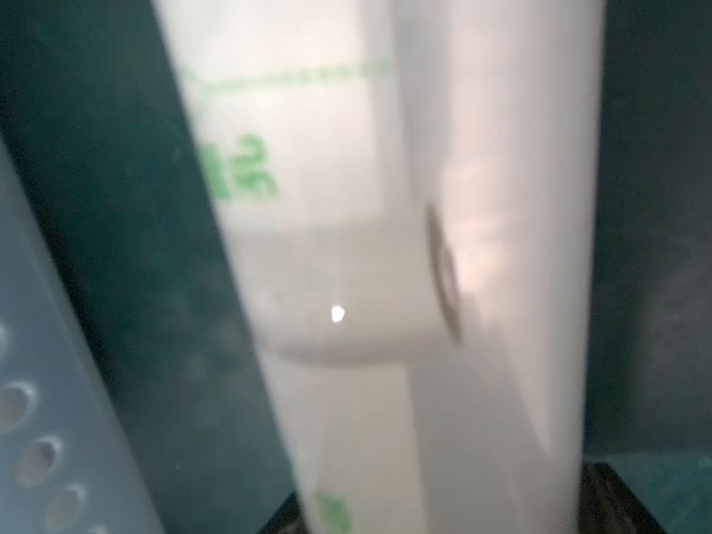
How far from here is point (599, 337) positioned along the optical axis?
0.265 ft

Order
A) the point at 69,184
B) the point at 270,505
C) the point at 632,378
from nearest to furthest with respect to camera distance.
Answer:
1. the point at 632,378
2. the point at 69,184
3. the point at 270,505

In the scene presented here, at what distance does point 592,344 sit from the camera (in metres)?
0.08

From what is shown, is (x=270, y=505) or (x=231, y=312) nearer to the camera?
(x=231, y=312)

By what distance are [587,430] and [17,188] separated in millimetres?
137

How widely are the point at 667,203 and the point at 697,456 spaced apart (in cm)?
6.0

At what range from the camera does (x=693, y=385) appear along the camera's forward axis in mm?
78

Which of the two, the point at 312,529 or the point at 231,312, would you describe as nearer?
the point at 312,529

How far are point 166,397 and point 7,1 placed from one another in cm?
8.8

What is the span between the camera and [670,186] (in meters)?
0.07

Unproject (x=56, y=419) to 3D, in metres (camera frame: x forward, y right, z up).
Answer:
(0.115, -0.067, -0.033)

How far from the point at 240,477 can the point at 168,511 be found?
32 mm

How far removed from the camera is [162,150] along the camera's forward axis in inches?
3.85

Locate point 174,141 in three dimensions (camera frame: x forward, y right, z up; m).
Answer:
(0.096, -0.036, 0.025)

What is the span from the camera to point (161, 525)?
0.485 feet

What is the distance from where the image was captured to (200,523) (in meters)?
0.15

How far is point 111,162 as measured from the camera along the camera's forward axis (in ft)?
0.34

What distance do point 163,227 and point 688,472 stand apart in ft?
0.44

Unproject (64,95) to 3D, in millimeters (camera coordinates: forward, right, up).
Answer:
(100, -58, 33)

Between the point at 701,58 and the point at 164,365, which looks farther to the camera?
the point at 164,365

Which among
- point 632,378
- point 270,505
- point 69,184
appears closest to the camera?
point 632,378

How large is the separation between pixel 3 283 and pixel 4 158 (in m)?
0.02

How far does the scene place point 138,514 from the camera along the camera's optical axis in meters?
0.14
